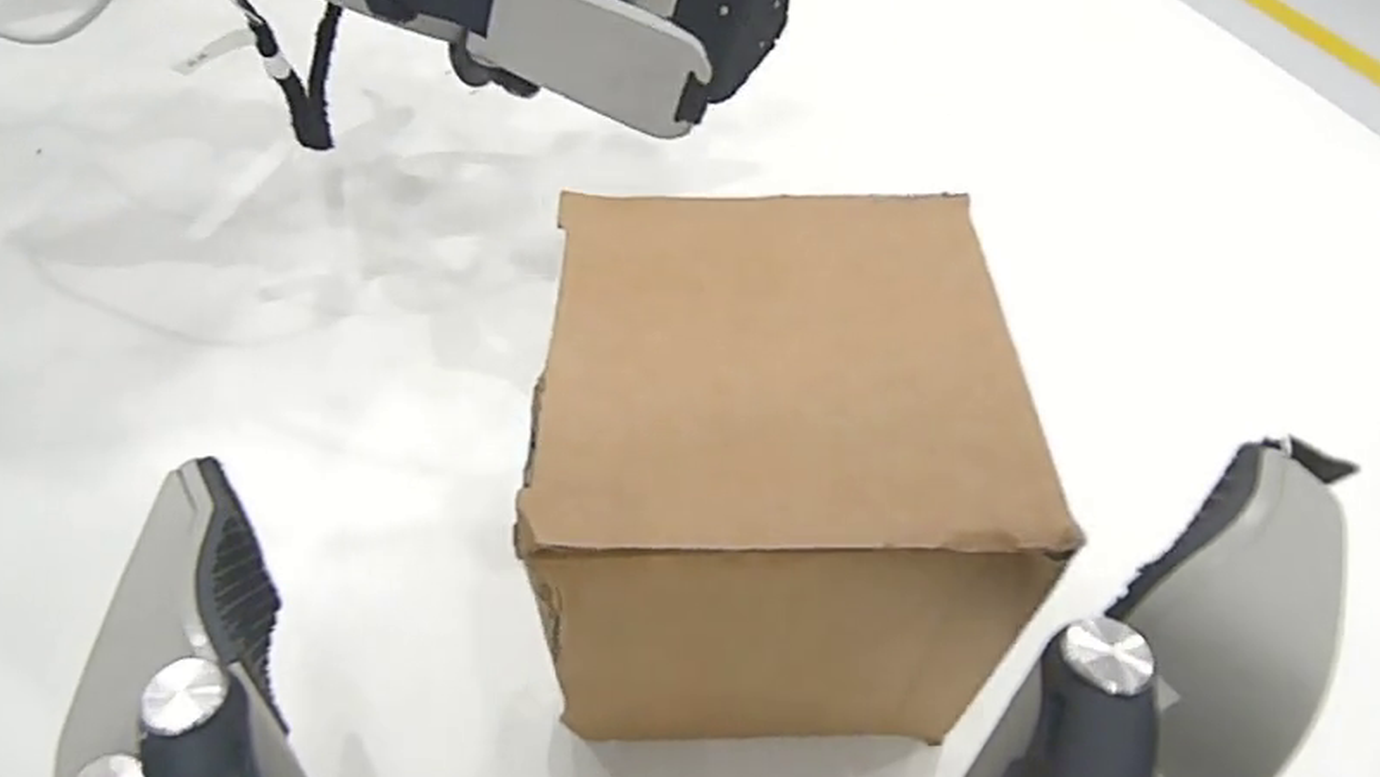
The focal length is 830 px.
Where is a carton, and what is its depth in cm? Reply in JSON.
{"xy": [794, 363], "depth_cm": 13.7}
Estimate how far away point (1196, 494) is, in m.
0.21
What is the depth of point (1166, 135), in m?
0.32
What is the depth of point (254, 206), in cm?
31.0
